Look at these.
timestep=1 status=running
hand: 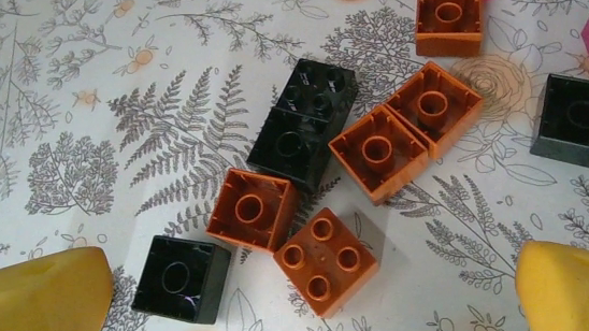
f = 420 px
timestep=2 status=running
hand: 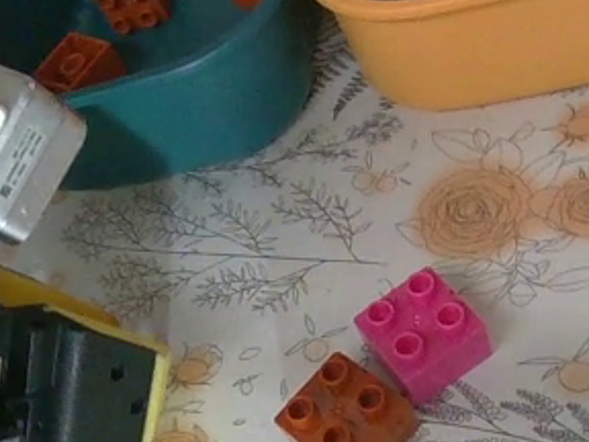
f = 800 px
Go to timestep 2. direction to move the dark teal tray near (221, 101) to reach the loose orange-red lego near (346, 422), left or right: right
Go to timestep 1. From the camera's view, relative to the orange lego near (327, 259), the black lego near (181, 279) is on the left.
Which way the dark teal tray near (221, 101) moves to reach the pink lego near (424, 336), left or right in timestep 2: right.
